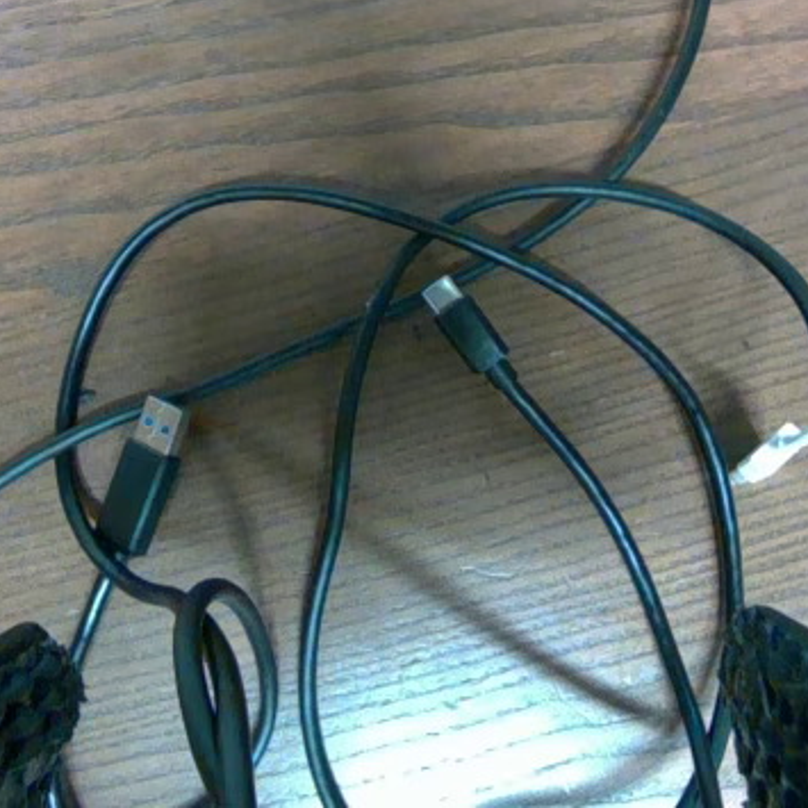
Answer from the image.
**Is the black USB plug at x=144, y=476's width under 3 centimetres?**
yes

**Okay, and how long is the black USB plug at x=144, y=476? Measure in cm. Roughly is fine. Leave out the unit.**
4

